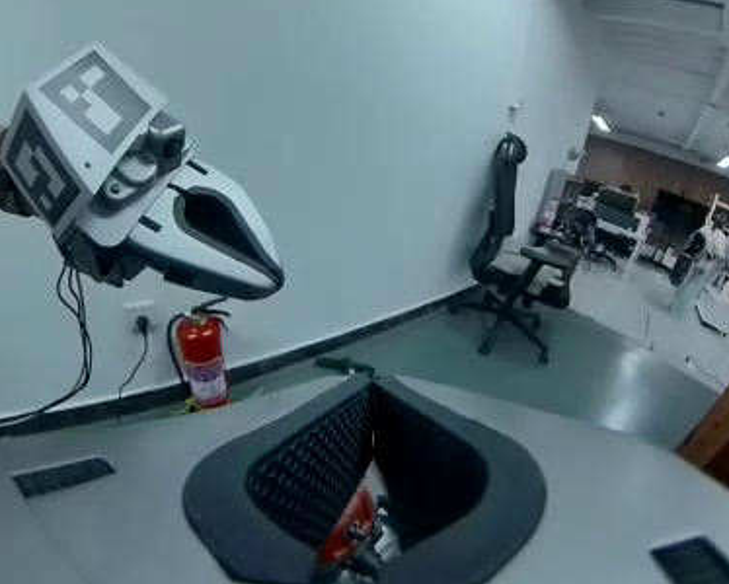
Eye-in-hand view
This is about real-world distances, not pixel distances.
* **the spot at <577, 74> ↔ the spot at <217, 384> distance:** 10.0 feet.
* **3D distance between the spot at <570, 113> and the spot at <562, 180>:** 1.9 feet.
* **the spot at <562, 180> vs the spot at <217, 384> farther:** The spot at <562, 180>.
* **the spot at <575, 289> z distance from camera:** 10.3 feet.
